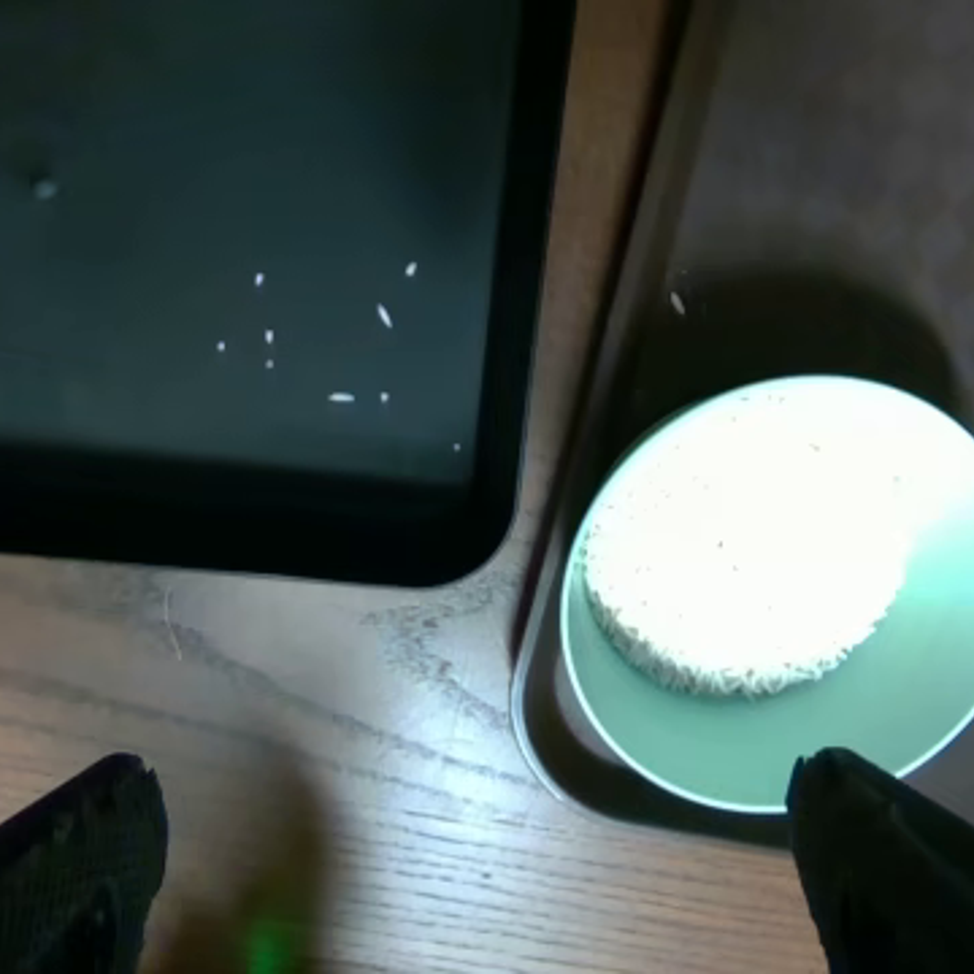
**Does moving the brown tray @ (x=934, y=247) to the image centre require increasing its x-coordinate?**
no

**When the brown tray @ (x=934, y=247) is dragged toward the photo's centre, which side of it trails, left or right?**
right

